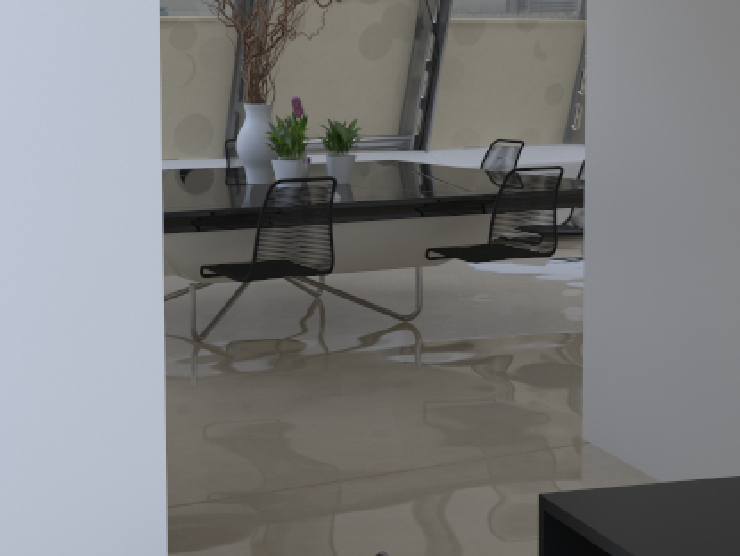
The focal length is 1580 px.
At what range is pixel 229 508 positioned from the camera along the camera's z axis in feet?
16.9

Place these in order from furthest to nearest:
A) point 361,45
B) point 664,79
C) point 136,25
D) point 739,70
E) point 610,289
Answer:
1. point 361,45
2. point 610,289
3. point 664,79
4. point 739,70
5. point 136,25

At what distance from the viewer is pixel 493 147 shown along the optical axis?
1020cm

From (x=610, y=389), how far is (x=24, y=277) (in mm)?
3726

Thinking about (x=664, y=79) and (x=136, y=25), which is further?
(x=664, y=79)

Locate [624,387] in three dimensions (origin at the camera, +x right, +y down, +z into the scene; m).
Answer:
(0.91, 0.39, 5.71)

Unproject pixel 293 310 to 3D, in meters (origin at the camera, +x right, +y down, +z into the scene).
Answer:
(-0.44, 0.19, 9.07)

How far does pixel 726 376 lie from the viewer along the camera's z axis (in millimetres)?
5006

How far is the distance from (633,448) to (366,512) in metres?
1.11

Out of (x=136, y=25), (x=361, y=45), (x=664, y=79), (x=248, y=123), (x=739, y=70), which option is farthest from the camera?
(x=361, y=45)

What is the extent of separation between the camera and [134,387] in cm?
247

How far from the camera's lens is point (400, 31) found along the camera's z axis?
11.7m

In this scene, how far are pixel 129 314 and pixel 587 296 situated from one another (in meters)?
3.72

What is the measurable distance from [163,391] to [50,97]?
0.49 meters

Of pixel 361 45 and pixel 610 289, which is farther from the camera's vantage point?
pixel 361 45

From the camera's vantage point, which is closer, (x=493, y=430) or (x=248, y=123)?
(x=493, y=430)

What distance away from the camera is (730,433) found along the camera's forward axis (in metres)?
5.01

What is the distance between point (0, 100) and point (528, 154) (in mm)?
10188

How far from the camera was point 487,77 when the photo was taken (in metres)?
12.3

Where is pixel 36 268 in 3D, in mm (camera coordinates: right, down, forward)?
(-508, -15, 2398)

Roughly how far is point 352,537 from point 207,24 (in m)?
6.66

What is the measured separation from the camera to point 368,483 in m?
5.44

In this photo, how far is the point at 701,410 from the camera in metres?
5.17
